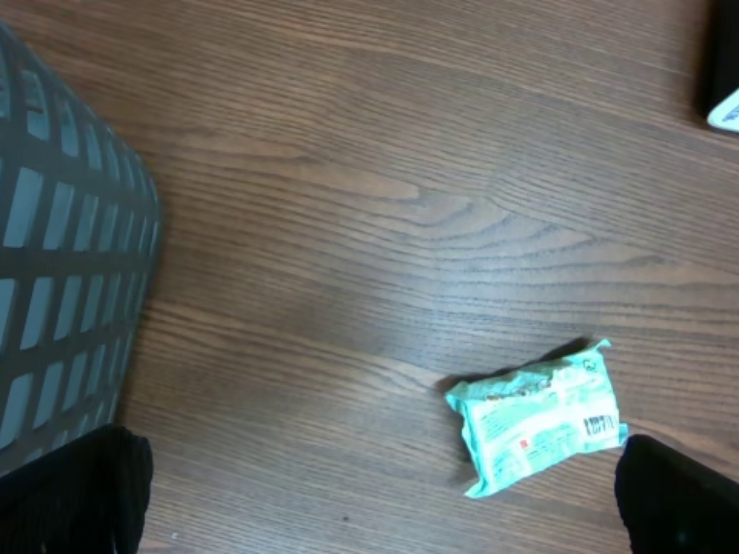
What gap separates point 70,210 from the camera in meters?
0.191

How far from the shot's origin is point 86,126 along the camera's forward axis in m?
0.209

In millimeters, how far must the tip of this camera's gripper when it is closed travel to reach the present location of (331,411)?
264

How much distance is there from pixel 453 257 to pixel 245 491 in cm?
21.9

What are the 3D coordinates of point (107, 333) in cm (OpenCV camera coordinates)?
(-13.4, 2.9, 25.6)

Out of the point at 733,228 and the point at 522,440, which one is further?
the point at 733,228

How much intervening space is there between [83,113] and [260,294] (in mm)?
166

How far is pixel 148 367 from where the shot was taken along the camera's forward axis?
0.347m

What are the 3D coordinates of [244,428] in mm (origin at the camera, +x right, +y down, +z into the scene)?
(-87, 106, 349)

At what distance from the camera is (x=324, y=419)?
35.1cm

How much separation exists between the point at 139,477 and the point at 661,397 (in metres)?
0.370

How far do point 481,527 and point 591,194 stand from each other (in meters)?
0.253

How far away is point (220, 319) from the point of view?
34.9 cm

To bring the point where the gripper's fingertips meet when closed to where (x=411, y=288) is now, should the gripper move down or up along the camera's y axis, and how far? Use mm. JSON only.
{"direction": "up", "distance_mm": 26}

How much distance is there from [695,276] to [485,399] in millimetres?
185

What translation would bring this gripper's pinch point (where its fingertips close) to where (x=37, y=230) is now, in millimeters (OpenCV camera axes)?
(-115, -50, 77)

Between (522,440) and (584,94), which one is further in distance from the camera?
(584,94)

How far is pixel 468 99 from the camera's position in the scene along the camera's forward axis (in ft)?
1.164

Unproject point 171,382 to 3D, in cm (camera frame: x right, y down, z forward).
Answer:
(-13.7, 7.3, 34.8)

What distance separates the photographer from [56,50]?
34.5 cm

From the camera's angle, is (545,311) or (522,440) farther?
(545,311)

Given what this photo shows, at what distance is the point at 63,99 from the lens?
0.624 feet

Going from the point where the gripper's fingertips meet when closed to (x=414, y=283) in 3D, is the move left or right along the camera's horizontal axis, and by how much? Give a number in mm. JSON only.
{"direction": "right", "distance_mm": 31}

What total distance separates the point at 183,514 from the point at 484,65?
15.00 inches

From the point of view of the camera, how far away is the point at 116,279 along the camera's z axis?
255 mm
